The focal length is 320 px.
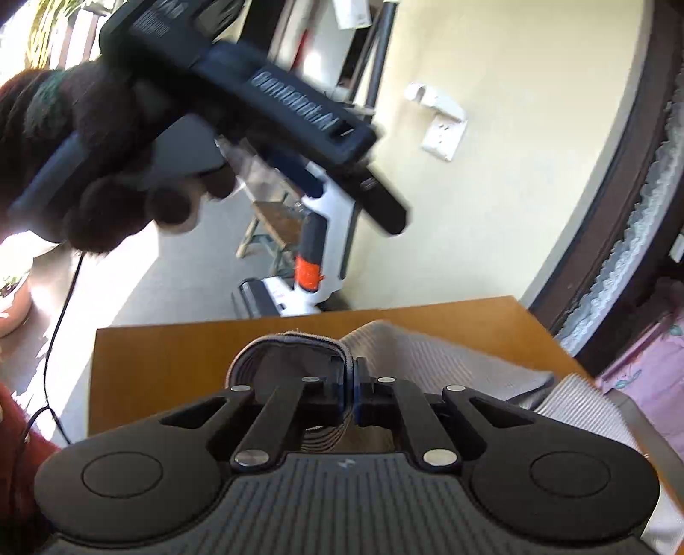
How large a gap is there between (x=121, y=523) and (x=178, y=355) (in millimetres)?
214

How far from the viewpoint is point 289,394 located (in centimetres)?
8.5

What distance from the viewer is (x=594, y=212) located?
0.47 meters

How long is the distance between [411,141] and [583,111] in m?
0.44

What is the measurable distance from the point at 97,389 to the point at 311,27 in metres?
3.56

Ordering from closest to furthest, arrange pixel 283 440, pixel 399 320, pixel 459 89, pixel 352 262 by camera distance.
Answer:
pixel 283 440 → pixel 399 320 → pixel 459 89 → pixel 352 262

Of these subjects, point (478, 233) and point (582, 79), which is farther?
point (478, 233)

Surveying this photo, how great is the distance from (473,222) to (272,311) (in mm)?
572

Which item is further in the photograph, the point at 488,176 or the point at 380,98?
the point at 380,98

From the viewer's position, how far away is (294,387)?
3.54 inches

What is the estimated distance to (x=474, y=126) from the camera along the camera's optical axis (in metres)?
0.58

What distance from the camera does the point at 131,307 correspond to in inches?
34.92

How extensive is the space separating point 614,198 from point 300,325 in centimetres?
60.8

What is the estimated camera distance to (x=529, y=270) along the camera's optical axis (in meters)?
0.54

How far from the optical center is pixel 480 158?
0.58 metres

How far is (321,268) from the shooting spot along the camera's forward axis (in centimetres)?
83.7

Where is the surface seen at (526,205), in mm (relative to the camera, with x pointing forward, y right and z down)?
(515, 334, -163)

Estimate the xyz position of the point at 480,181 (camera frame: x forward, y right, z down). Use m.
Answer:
(0.591, 0.275, -0.230)

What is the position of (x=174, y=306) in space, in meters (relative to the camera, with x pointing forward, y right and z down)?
(0.966, -0.581, 0.047)

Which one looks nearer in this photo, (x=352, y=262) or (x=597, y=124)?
(x=597, y=124)

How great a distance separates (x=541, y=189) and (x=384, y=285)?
1.622 ft

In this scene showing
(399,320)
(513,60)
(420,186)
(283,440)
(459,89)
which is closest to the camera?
(283,440)

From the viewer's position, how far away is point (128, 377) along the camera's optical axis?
189 millimetres
